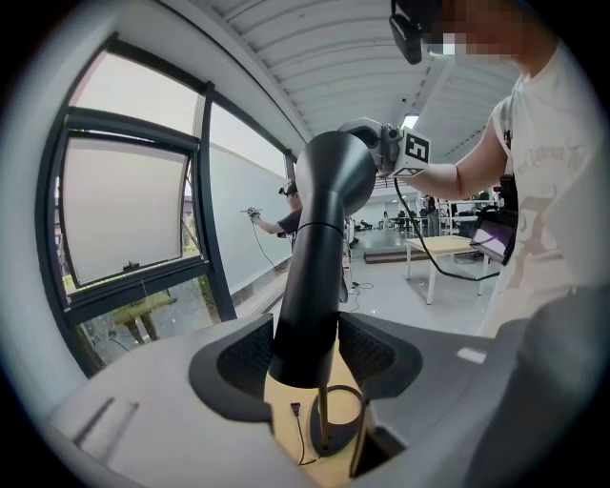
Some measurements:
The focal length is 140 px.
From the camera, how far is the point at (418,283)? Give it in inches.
87.2 in.

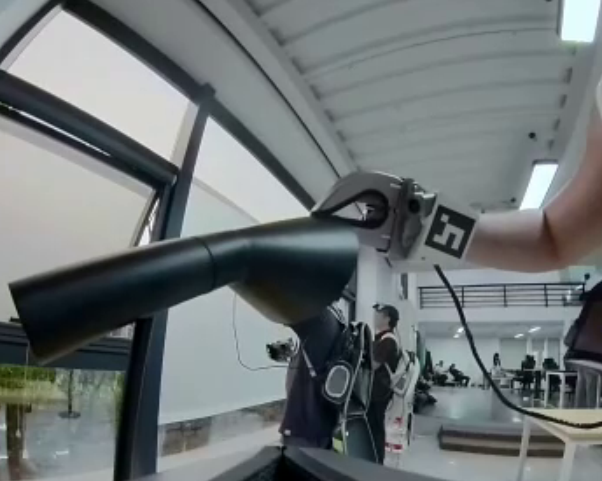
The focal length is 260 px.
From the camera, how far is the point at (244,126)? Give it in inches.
73.8 in.

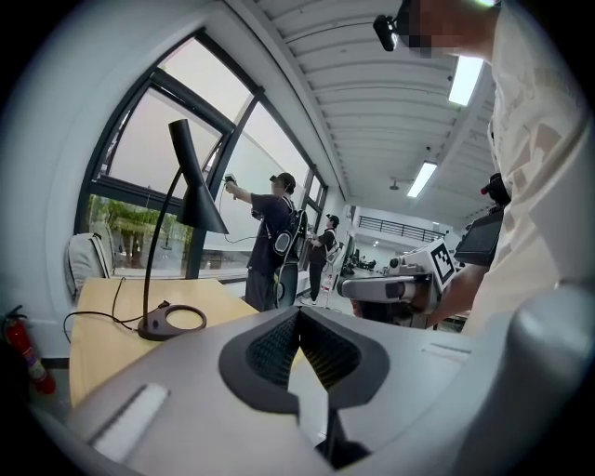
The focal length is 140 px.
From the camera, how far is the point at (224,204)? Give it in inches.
51.4 in.

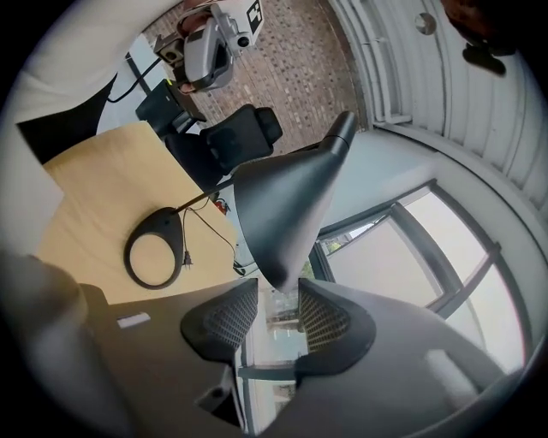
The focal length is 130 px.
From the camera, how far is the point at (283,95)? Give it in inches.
47.3 in.

